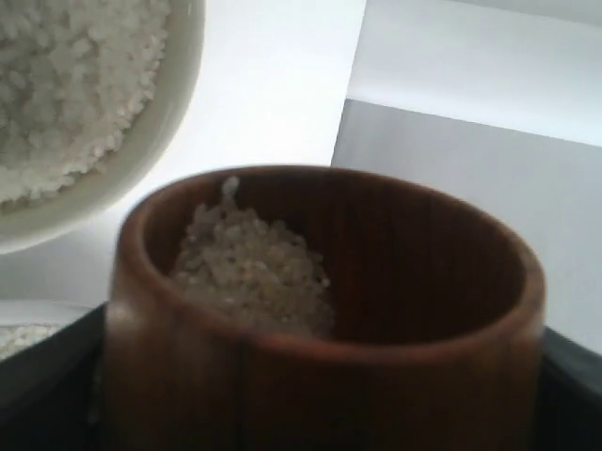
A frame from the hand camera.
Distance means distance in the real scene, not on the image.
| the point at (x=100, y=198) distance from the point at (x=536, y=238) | 31.7 centimetres. |
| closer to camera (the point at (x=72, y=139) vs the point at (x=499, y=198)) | The point at (x=72, y=139). |
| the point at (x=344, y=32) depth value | 33.0 centimetres. |
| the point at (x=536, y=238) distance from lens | 34.9 centimetres. |
